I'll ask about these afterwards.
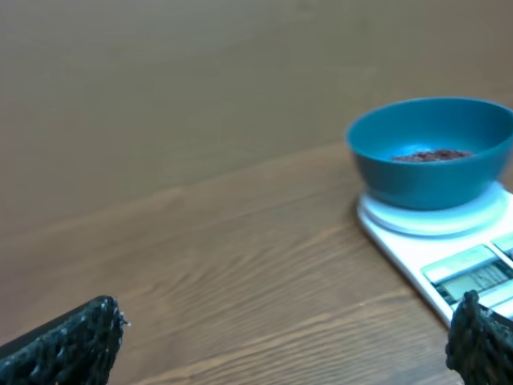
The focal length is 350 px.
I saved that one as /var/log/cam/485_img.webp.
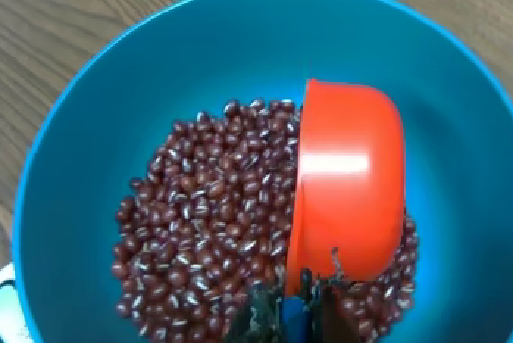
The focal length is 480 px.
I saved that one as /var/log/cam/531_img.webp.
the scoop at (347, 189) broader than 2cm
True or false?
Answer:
True
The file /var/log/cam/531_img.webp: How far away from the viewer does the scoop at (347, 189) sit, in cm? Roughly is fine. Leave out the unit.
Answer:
12
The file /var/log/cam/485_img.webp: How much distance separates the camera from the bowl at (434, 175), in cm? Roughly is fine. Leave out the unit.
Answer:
30
